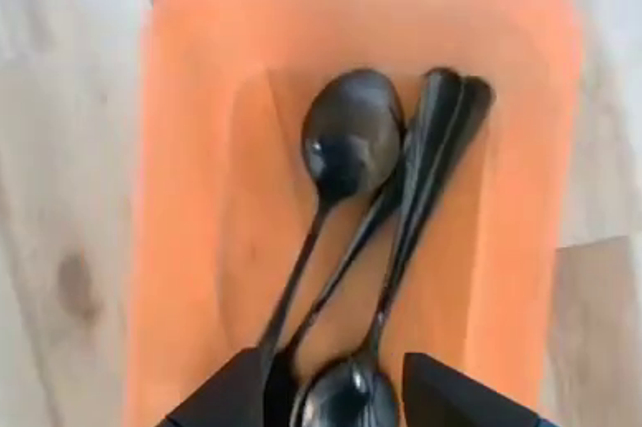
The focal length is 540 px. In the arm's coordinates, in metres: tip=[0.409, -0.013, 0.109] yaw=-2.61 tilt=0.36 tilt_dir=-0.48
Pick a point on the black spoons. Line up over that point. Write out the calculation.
Black spoons: pixel (398, 248)
Where the gripper would land: (376, 308)
Gap right in the picture ≈ 0.008 m
Gap up in the picture ≈ 0.025 m
Picture right, in the arm's axes = (cos(yaw), sin(yaw)) = (cos(-2.61), sin(-2.61)) = (-0.862, -0.507)
Picture up, in the arm's axes = (-sin(yaw), cos(yaw)) = (0.507, -0.862)
Move = gap right * picture right + gap up * picture up = 0.008 * (-0.862, -0.507) + 0.025 * (0.507, -0.862) = (0.006, -0.026) m
Target = tip + move = (0.409, -0.013) + (0.006, -0.026) = (0.415, -0.039) m
Length of the move = sqrt(0.006^2 + (-0.026)^2) = 0.027 m
Lined up before moving (within 0.02 m)? 0.027 >= 0.02, so no
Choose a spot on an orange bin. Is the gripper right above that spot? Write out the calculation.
Orange bin: pixel (190, 231)
Where the gripper would land: (376, 308)
Gap right in the picture ≈ -0.081 m
Gap up in the picture ≈ 0.032 m
Picture right, in the arm's axes = (cos(yaw), sin(yaw)) = (cos(-2.61), sin(-2.61)) = (-0.862, -0.507)
Picture up, in the arm's axes = (-sin(yaw), cos(yaw)) = (0.507, -0.862)
Move = gap right * picture right + gap up * picture up = -0.081 * (-0.862, -0.507) + 0.032 * (0.507, -0.862) = (0.086, 0.013) m
Target = tip + move = (0.409, -0.013) + (0.086, 0.013) = (0.495, 0.000) m
Length of the move = sqrt(0.086^2 + 0.013^2) = 0.087 m
Lined up (within 0.02 m)? 0.087 >= 0.02, so no
